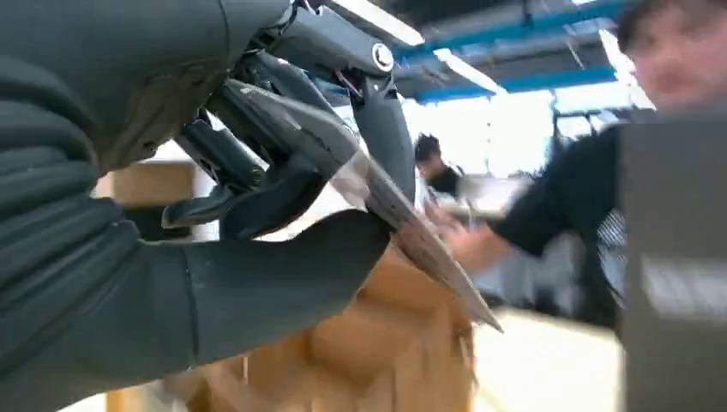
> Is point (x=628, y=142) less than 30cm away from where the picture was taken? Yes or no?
yes
